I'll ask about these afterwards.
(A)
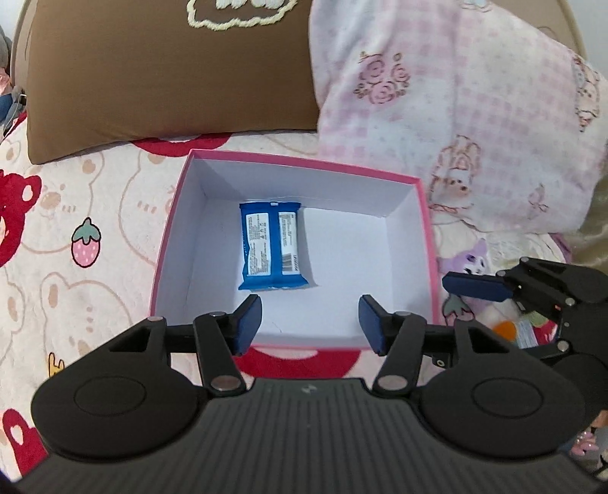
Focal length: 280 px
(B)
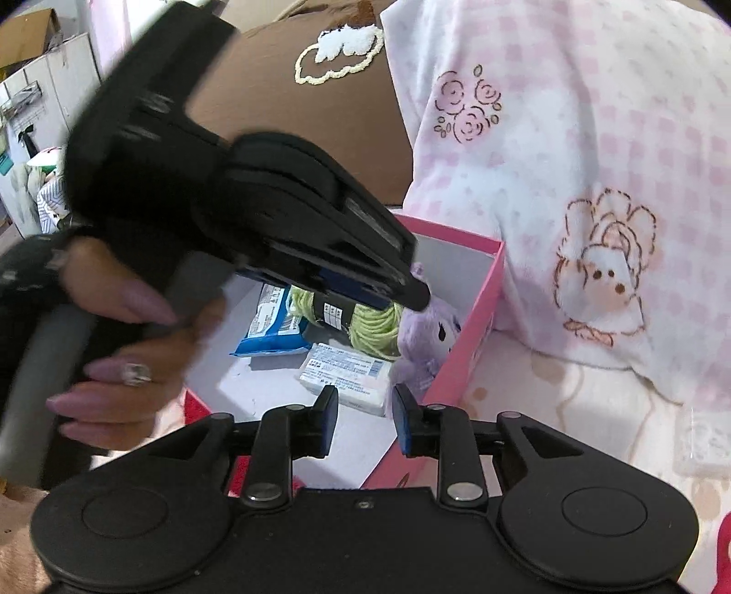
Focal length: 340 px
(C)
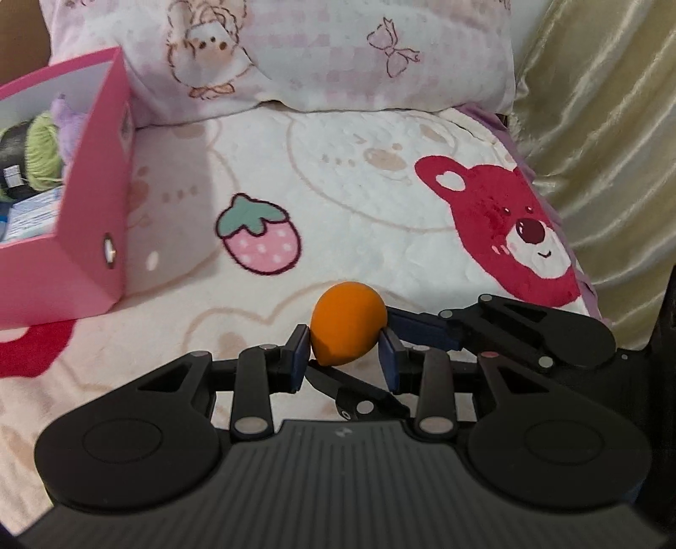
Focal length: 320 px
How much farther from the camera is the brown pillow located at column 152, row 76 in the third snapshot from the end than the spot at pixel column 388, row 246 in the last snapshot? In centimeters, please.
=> 5.2 cm.
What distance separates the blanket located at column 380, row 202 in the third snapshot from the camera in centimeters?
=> 29.5 cm.
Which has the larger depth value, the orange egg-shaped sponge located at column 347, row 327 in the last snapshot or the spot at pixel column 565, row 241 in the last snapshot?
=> The spot at pixel column 565, row 241 in the last snapshot.
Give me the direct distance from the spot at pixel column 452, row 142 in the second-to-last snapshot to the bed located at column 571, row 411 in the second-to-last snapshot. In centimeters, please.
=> 25.7 cm.
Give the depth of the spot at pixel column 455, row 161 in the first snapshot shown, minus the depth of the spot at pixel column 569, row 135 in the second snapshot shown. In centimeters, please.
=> 16.2 cm.
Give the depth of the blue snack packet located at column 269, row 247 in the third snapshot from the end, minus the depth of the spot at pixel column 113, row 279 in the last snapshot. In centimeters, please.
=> 18.0 cm.
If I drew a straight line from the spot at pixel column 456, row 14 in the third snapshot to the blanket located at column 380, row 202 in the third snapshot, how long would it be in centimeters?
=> 29.0 cm.
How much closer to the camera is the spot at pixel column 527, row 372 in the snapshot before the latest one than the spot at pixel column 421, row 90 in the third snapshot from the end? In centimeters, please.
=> 4.4 cm.
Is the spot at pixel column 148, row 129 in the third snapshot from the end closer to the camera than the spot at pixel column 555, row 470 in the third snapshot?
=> No.
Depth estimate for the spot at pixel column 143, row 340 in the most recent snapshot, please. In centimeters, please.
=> 18.6 cm.
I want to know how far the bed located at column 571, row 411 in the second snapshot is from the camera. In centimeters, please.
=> 23.4 cm.
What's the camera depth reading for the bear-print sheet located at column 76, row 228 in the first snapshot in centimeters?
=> 34.3 cm.
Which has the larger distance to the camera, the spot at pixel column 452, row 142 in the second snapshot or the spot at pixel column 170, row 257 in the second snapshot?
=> The spot at pixel column 452, row 142 in the second snapshot.
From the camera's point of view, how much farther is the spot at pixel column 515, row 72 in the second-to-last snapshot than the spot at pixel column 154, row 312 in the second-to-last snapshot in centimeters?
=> 11.0 cm.
